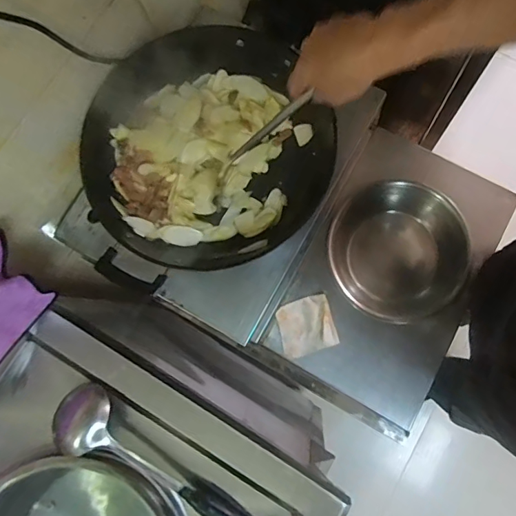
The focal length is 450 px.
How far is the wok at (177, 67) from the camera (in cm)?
74.0
